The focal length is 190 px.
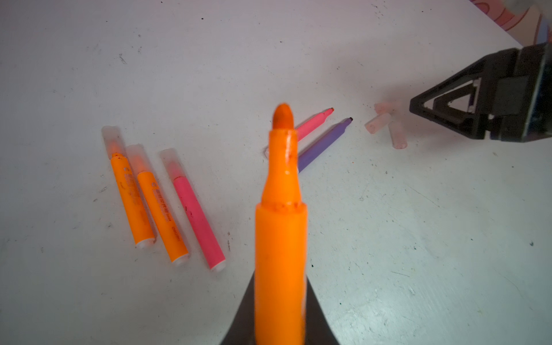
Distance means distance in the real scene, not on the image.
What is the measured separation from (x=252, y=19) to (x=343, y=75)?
190mm

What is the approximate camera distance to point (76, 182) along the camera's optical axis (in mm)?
201

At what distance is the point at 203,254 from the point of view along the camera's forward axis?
0.18 meters

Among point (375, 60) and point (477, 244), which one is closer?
point (477, 244)

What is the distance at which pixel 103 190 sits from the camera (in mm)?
202

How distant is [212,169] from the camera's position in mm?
227

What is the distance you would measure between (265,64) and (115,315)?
0.33 metres

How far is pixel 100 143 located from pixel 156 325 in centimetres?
19.0

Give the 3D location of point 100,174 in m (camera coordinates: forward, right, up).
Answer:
(0.208, -0.192, -0.005)

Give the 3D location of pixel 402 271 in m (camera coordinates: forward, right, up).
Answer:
(0.211, 0.136, -0.105)

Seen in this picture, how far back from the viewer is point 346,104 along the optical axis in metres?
0.30

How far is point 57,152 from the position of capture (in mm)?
212

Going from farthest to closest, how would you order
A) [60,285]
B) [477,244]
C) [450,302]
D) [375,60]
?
[375,60] > [477,244] > [450,302] > [60,285]

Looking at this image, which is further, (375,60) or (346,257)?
(375,60)

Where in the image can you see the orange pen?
(280, 227)

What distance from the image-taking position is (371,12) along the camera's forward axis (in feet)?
1.35

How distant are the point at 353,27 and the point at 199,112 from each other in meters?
0.34

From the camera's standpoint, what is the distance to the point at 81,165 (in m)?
0.21
